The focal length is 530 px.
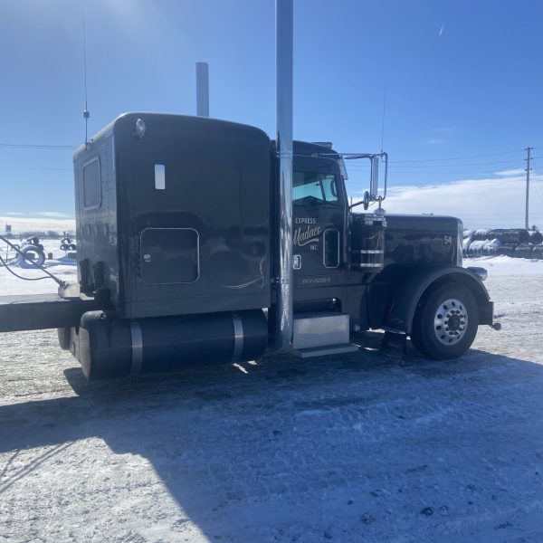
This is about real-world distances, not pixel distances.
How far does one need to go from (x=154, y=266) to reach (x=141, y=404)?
1.34 meters

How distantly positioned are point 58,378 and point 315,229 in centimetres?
339

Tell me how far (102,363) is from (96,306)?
640 millimetres

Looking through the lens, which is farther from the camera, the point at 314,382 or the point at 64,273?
the point at 64,273

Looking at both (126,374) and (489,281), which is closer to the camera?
(126,374)

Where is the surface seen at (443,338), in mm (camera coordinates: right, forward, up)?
(2218, 6805, -867)

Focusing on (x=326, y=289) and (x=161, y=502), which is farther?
(x=326, y=289)

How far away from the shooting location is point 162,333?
5.17 meters

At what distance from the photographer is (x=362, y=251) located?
641 cm

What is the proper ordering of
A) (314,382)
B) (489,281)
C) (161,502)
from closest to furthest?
(161,502)
(314,382)
(489,281)

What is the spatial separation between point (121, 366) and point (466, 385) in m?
3.66

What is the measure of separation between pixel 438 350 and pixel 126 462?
14.1 feet

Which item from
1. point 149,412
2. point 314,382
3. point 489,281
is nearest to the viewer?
point 149,412

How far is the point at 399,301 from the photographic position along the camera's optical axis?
21.9 feet

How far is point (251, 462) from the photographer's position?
3.86 m

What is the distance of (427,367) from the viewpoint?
6.54m

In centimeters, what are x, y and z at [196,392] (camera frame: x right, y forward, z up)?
(-77, 549, -125)

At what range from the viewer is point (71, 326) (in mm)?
5246

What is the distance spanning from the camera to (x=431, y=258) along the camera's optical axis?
7.38 m

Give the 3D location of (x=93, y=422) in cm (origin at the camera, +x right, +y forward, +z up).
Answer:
(-156, 464, -132)

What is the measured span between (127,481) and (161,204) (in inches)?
100

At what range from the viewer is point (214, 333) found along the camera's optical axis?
17.7 feet

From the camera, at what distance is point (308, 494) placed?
11.2 feet
